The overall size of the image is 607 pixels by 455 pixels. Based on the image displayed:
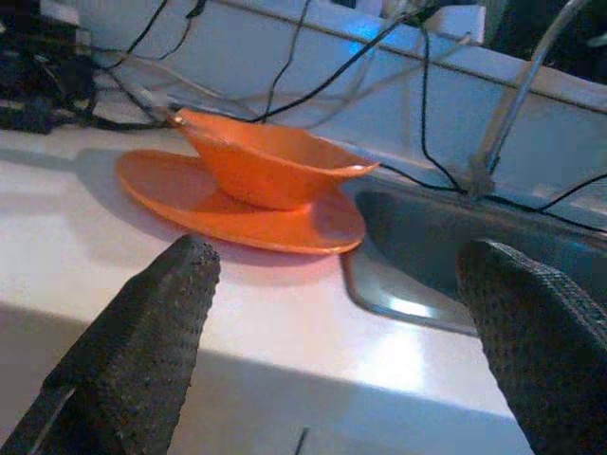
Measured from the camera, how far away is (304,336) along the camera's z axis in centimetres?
22.5

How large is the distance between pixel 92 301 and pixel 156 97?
522 millimetres

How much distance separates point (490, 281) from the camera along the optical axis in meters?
0.086

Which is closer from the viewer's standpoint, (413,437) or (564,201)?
(413,437)

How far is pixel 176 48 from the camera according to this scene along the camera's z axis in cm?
61.6

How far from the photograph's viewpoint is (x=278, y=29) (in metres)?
0.598

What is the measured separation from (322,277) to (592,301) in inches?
8.90

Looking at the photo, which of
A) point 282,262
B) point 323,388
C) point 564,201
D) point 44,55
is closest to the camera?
point 323,388

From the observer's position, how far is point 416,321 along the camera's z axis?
269mm

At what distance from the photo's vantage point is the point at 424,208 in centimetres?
61.4

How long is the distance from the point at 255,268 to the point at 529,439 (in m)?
0.219

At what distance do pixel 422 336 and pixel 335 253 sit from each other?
0.091 meters

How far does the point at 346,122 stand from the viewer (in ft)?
2.163

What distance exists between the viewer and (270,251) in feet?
0.996

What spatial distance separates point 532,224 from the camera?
65.3 cm

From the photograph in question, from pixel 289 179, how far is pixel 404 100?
1.325ft

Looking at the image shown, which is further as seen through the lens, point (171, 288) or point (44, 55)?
point (44, 55)

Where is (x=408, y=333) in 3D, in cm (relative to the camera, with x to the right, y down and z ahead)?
(6.7, 7.0, 25.5)

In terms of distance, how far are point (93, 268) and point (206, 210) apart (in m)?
0.114

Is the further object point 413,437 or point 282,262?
point 282,262

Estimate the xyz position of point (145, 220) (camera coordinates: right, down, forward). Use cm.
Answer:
(-12.3, -0.6, 29.4)

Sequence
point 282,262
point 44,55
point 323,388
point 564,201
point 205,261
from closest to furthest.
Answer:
point 205,261
point 323,388
point 282,262
point 44,55
point 564,201

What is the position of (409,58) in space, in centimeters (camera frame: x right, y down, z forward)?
(16.3, -27.0, 60.9)
